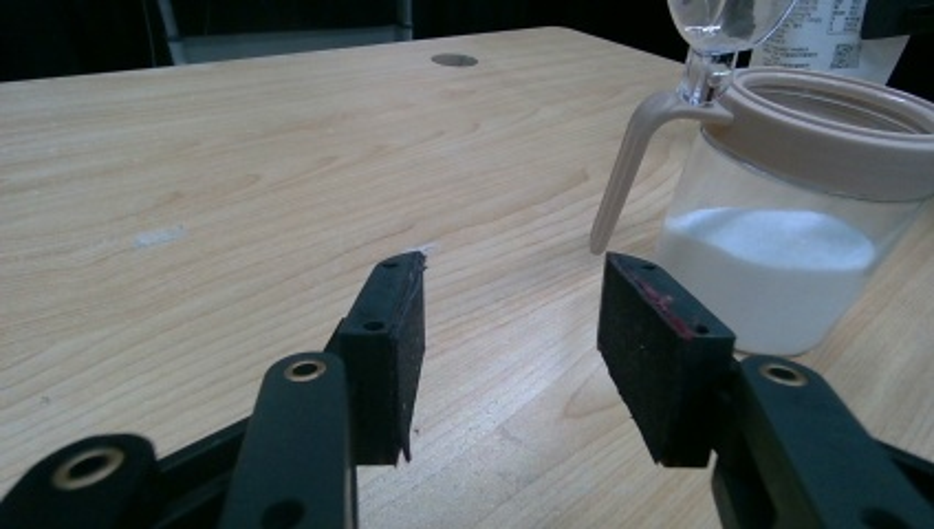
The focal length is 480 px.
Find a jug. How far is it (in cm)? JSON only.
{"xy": [805, 184], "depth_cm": 15.2}
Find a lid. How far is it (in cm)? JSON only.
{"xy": [835, 133], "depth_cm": 14.2}
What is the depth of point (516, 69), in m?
0.490
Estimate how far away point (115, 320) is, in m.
0.186
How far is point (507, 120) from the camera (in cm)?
38.0
